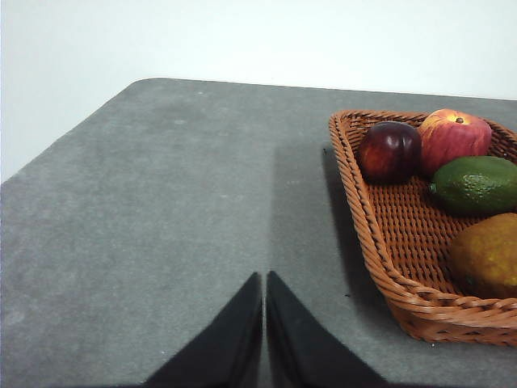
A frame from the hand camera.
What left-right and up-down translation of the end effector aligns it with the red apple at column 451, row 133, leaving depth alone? Translate 18.0 centimeters right and 0.1 centimeters up.
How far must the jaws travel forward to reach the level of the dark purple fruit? Roughly 24.6 centimeters.
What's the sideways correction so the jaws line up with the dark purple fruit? For the dark purple fruit: 12.1 centimeters right.
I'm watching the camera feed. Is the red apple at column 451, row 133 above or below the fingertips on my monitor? In the picture, the red apple at column 451, row 133 is above the fingertips.
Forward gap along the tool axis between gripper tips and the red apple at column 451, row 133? Around 25.1 centimeters forward.
